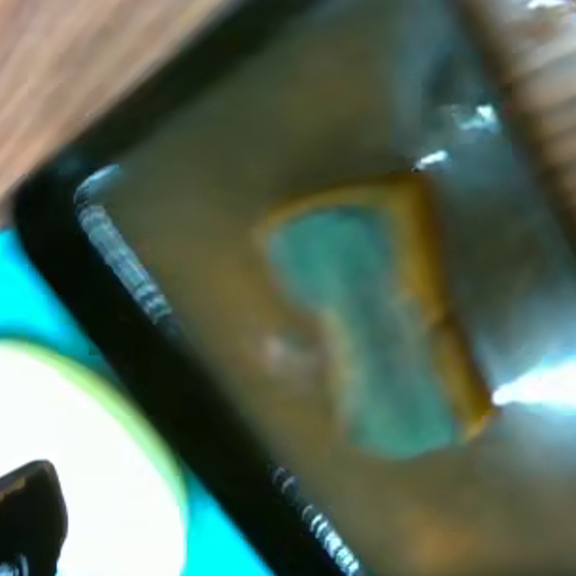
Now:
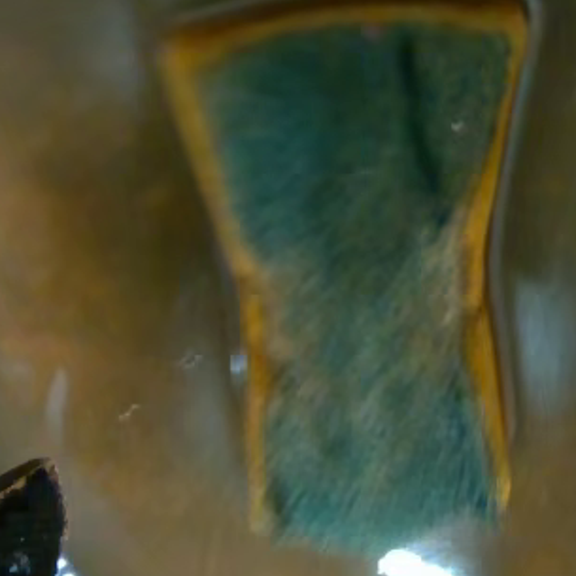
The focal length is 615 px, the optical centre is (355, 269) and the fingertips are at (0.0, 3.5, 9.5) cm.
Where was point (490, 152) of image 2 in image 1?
[410, 252]
